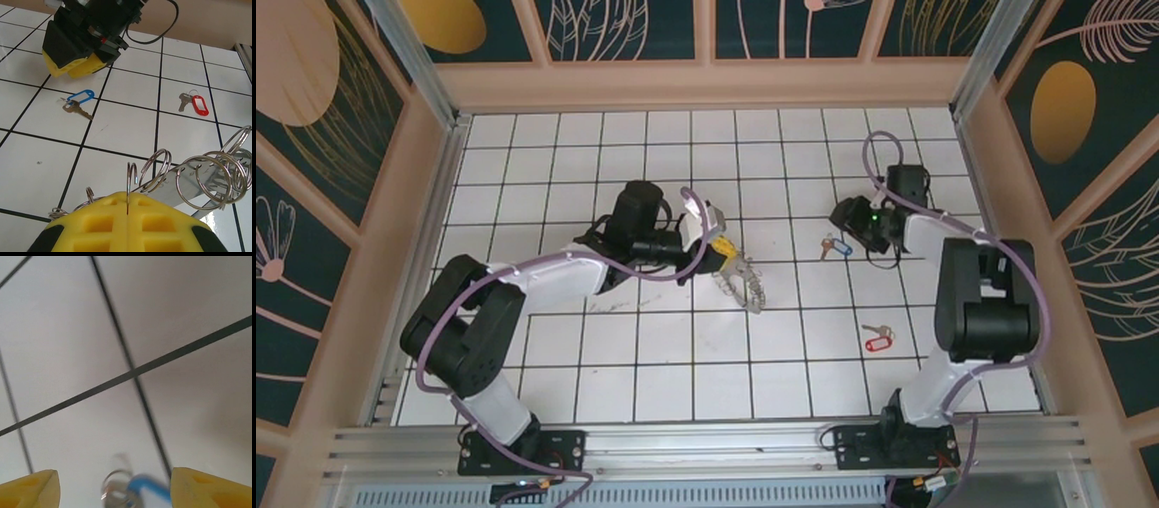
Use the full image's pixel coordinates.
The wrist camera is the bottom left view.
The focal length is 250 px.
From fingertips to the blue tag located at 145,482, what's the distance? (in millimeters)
My estimate: 40 mm.
